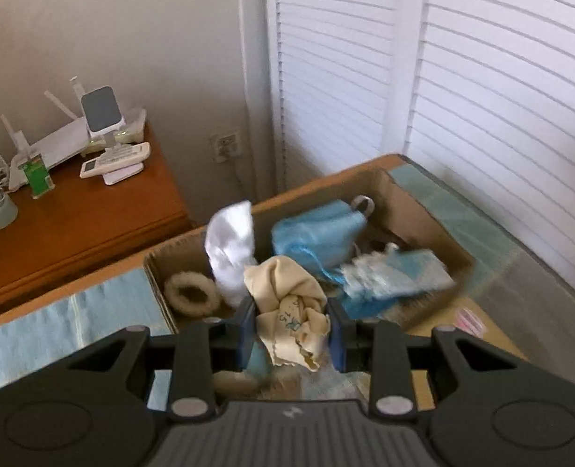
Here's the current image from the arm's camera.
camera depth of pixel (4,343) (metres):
0.262
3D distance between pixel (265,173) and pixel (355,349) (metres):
0.974
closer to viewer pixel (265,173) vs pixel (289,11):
pixel (289,11)
